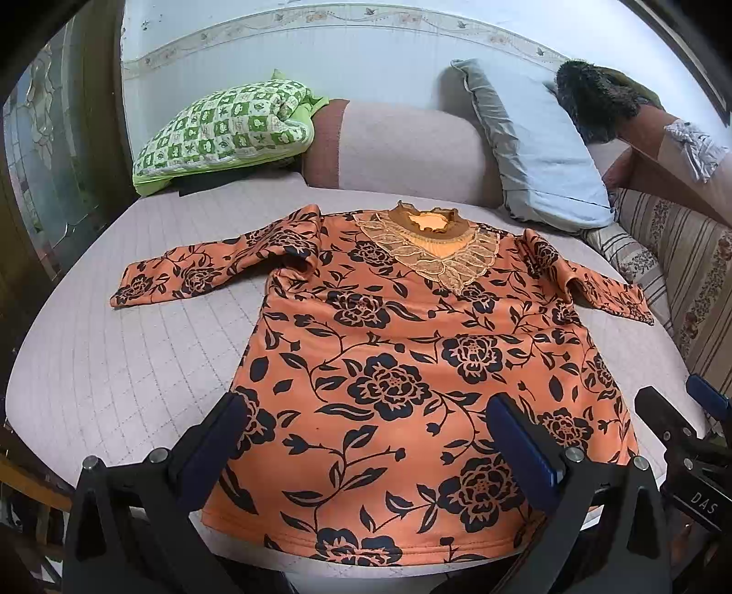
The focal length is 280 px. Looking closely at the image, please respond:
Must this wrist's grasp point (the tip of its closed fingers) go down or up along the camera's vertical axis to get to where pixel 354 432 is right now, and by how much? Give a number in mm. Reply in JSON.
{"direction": "down", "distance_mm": 70}

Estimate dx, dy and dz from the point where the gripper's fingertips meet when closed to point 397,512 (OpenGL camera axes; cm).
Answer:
(2.8, -12.8, -5.9)

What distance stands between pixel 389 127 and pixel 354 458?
2.301 ft

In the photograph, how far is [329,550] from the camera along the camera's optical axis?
0.166 m

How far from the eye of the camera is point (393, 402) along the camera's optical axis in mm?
257

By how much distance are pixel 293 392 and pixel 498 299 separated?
0.306m

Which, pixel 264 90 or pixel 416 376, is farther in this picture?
pixel 264 90

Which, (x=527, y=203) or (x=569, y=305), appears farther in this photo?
(x=527, y=203)

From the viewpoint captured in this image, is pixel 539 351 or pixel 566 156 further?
pixel 566 156

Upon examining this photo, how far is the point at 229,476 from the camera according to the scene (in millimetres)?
197

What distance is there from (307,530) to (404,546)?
80 millimetres

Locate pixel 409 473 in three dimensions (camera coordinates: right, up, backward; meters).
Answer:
(0.038, -0.136, -0.213)

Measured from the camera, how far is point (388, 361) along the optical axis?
0.290m

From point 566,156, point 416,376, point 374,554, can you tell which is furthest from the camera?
point 566,156

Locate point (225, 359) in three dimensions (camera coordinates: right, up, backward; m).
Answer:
(-0.157, -0.051, -0.288)

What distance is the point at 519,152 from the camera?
1.677ft

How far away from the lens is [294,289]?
357mm

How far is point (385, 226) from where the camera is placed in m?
0.499

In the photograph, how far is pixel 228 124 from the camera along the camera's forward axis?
1.571ft

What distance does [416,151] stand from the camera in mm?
612

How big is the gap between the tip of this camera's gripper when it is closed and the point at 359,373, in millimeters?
150

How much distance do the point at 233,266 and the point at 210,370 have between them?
0.149 metres

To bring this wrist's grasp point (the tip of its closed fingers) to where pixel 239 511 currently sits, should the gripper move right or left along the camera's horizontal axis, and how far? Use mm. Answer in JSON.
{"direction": "left", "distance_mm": 104}

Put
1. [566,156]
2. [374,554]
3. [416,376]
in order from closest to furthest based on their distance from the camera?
[374,554], [416,376], [566,156]

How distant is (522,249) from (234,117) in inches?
26.80

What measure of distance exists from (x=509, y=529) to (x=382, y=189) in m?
0.717

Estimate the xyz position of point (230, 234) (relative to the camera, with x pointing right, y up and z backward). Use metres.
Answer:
(-0.248, 0.149, -0.466)
